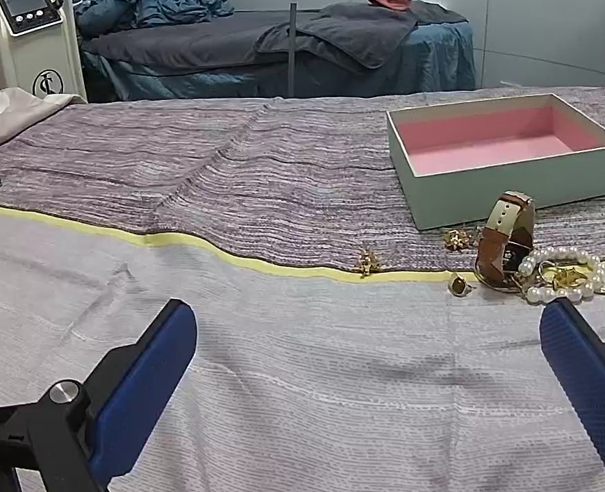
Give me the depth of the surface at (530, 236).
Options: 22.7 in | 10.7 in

10.7 in

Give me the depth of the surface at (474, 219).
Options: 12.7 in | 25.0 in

12.7 in

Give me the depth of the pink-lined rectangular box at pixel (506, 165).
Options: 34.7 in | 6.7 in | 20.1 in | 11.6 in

11.6 in

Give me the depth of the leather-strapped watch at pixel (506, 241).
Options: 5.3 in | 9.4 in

9.4 in

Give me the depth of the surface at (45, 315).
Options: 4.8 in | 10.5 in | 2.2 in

10.5 in

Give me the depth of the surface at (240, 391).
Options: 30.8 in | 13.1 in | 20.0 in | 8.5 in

8.5 in

